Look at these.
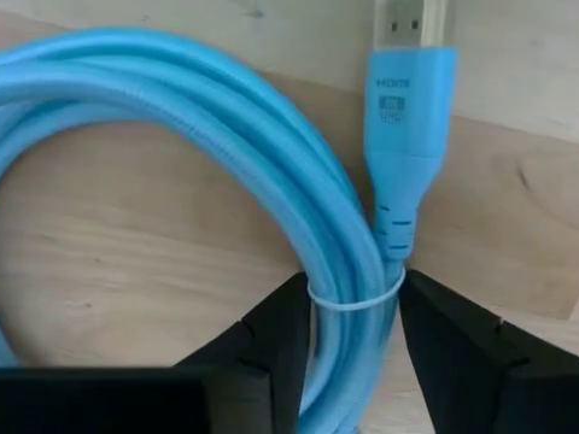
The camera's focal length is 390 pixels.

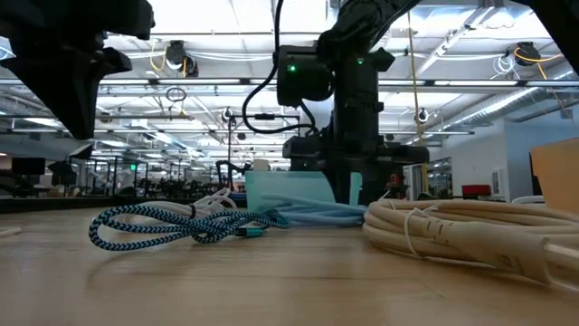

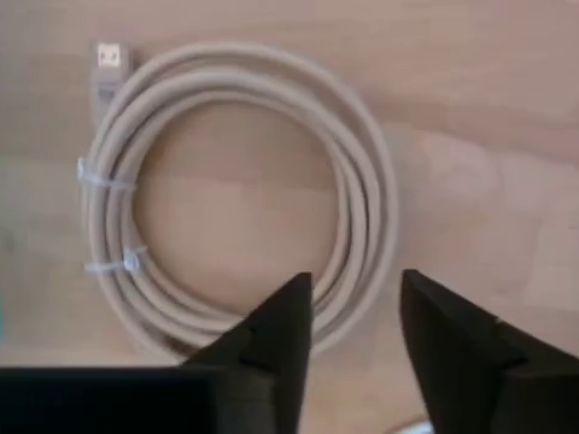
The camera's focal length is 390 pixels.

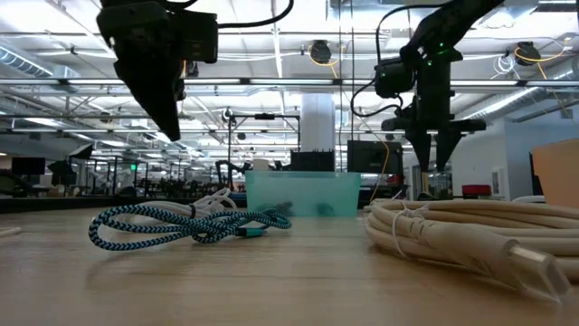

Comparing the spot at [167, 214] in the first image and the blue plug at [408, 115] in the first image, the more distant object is the spot at [167, 214] in the first image.
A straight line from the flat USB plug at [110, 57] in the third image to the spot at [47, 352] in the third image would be 15 cm long.
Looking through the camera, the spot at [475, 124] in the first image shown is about 9 cm away.
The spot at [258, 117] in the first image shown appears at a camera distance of 8 cm.
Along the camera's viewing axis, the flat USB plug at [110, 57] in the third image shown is 18 cm out.
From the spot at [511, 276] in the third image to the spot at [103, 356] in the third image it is 21 cm.
